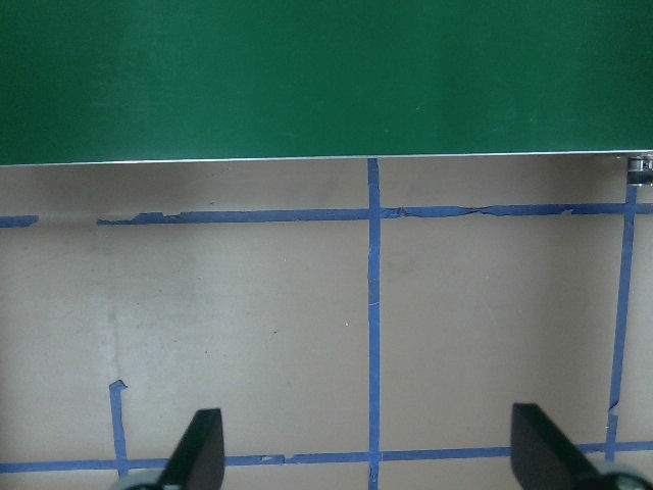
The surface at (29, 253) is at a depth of 0.431 m.
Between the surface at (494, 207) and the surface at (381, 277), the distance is 0.123 m.
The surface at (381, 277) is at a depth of 0.445 m.
